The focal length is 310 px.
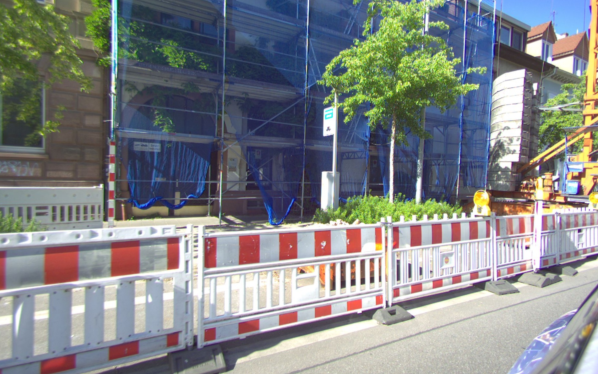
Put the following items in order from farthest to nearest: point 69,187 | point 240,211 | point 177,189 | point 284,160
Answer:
point 284,160
point 240,211
point 177,189
point 69,187

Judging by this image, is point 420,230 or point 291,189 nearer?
point 420,230

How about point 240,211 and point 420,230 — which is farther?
point 240,211

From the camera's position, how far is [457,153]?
43.7ft

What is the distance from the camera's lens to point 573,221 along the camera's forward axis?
606 cm

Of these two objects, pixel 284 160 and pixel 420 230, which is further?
pixel 284 160

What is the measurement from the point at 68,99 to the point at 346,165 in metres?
9.17

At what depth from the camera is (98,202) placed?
8334 mm

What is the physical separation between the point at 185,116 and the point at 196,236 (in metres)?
4.20

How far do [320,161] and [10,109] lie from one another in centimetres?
1172

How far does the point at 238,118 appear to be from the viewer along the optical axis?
10.3 meters

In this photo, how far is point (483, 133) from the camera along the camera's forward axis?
55.2ft

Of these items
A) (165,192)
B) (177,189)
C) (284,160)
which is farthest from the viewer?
(284,160)

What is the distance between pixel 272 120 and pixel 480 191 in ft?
43.6

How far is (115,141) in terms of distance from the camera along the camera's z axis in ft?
23.4

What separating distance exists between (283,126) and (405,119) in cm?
407

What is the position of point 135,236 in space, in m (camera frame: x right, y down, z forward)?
(-3.62, 1.06, 6.86)

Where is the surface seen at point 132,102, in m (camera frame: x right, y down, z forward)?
(-4.76, -2.31, 8.79)

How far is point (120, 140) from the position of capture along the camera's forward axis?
336 inches

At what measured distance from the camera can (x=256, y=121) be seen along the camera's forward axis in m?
8.75

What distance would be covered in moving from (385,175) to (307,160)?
10.3ft

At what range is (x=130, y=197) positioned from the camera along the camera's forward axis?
8.89m

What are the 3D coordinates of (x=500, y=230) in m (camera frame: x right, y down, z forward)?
(2.99, 0.62, 4.67)
